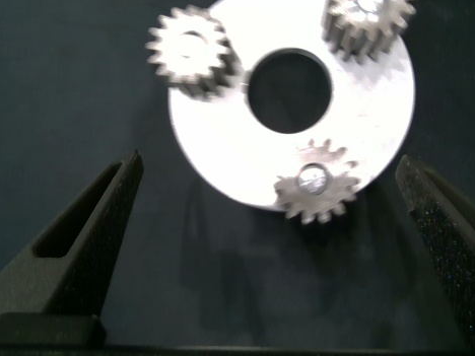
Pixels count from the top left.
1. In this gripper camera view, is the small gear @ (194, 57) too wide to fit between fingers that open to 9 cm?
No
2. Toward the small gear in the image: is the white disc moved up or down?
up
